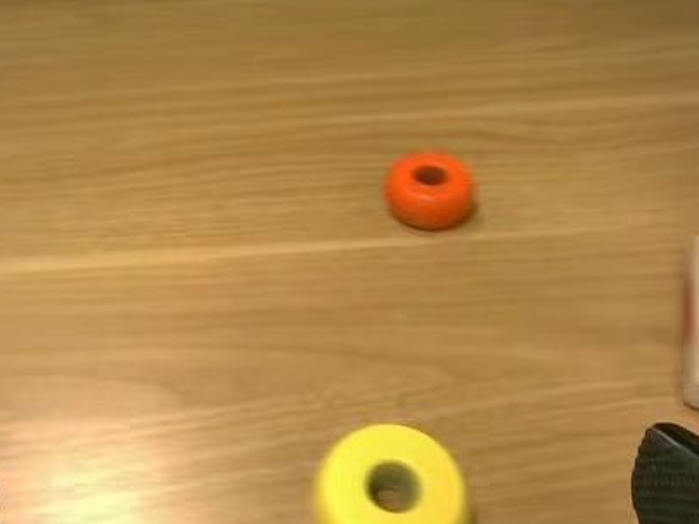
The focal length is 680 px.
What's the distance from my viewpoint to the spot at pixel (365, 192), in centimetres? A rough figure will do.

It's roughly 35 centimetres from the lens.

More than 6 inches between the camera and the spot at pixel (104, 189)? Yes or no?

yes

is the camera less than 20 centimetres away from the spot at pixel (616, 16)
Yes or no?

no

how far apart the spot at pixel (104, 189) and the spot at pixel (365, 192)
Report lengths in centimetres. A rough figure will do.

About 13 centimetres apart.

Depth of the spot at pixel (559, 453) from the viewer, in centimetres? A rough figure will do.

It's about 25 centimetres away.

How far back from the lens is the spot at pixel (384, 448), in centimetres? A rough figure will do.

Around 22 centimetres.

